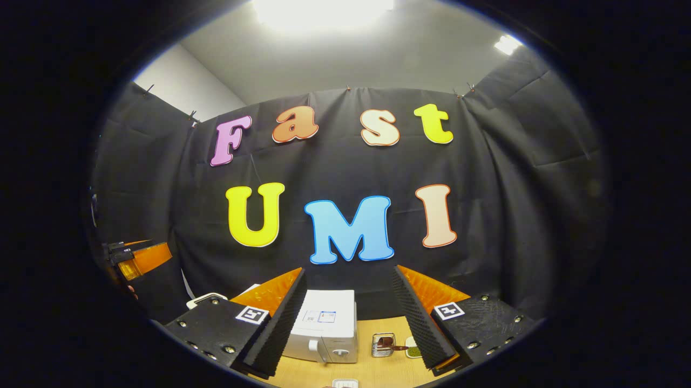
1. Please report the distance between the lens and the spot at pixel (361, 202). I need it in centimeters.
69.4 centimeters
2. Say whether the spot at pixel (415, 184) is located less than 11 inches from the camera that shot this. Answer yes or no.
No
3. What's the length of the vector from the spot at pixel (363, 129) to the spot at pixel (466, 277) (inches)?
36.7 inches
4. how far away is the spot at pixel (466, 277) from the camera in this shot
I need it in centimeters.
57.8 centimeters
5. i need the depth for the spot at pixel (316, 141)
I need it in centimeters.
71.3 centimeters
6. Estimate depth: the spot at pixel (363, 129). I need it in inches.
28.8 inches
